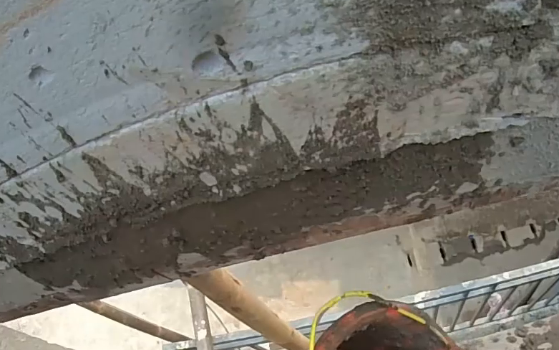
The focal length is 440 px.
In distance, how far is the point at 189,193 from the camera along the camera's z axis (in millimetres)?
379

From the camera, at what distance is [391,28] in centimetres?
25.2

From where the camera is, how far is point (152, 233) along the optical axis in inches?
16.98

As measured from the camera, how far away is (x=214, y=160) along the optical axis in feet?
1.131

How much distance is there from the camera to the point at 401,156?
1.225 ft

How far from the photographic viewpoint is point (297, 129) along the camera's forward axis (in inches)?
12.88

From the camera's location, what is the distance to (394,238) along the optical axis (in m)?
7.352

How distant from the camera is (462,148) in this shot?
37.5cm
